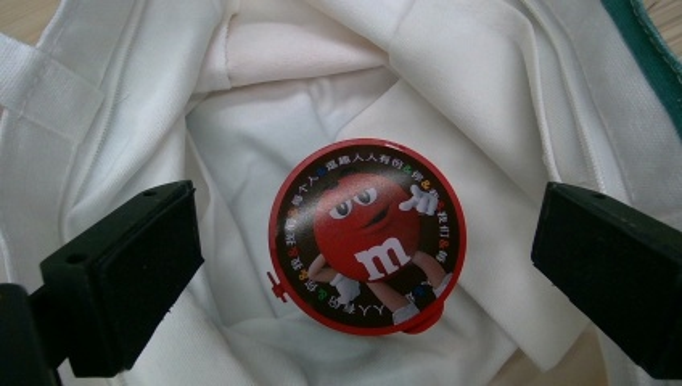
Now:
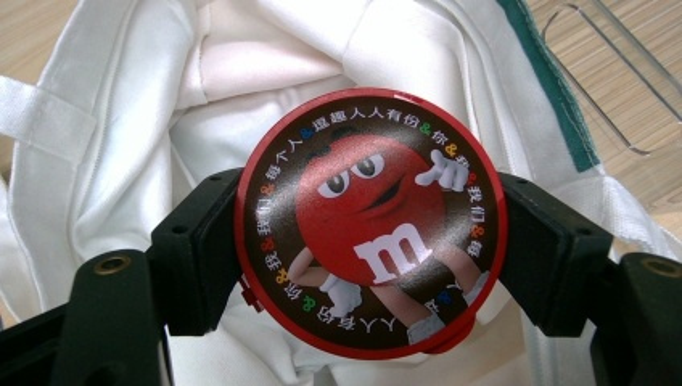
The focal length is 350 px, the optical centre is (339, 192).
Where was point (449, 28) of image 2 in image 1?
[516, 17]
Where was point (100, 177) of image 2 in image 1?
[103, 161]
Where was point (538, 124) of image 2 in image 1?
[641, 132]
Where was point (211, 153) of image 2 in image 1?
[231, 145]
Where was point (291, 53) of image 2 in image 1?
[329, 39]
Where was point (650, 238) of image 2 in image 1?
out of view
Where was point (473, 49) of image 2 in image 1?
[546, 42]
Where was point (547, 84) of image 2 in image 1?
[660, 82]
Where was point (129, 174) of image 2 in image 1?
[136, 160]
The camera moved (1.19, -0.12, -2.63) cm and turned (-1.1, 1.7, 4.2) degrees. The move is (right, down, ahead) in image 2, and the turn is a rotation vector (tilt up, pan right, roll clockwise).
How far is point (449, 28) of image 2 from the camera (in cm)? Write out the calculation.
In image 1: (516, 17)
Lens distortion: small
Corrected for the turn = (516, 17) rotated by (1.1, -1.7, -4.2) degrees = (491, -1)
Shift in x = 491 - 449 = 42 px
Pixels from centre = 491 - 339 = 152 px
Depth = (focal length * move right - pixels from centre * move ahead) / shift = (350 * 1.19 - 152 * (-2.63)) / 42 = (416.5 - (-399.76)) / 42 = 816.26 / 42 = 19.4 cm
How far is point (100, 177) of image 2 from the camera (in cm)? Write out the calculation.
In image 1: (103, 161)
Lens distortion: small
Corrected for the turn = (103, 161) rotated by (1.1, -1.7, -4.2) degrees = (85, 172)
Shift in x = 85 - 100 = -15 px
Pixels from centre = 85 - 339 = -254 px
Depth = (focal length * move right - pixels from centre * move ahead) / shift = (350 * 1.19 - (-254) * (-2.63)) / (-15) = (416.5 - 668.02) / (-15) = -251.52 / (-15) = 16.8 cm
